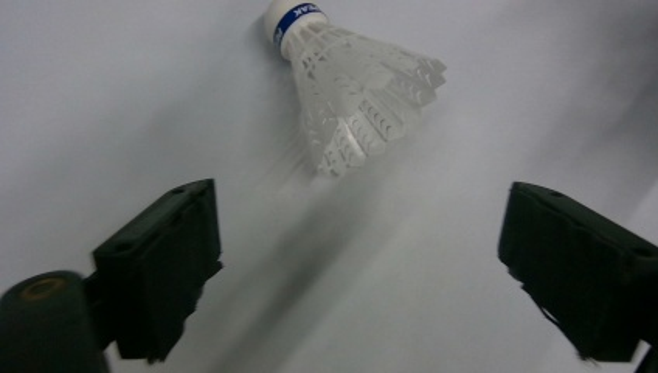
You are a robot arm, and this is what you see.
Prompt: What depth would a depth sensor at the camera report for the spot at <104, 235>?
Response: approx. 144 millimetres

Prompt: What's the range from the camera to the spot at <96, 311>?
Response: approx. 62 millimetres

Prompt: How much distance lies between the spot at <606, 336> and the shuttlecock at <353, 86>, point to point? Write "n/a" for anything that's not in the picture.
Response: approx. 95 millimetres

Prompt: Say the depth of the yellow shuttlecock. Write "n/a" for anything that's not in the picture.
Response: n/a

